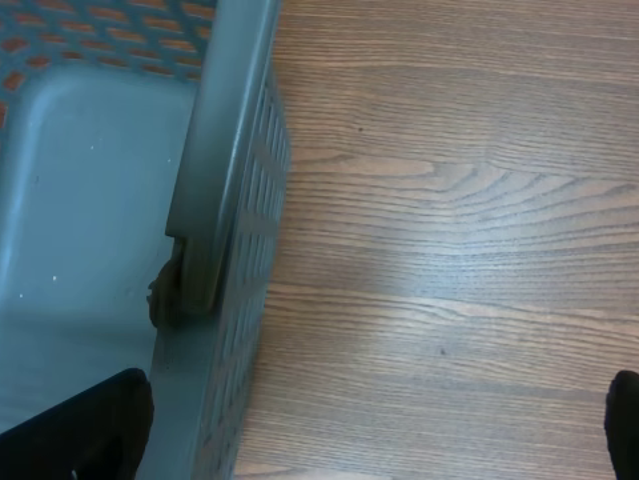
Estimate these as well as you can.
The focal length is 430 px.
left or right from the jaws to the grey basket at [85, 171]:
left
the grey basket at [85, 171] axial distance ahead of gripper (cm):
30.2
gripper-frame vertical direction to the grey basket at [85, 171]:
down
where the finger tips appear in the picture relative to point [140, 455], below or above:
above
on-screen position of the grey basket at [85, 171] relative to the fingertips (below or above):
above
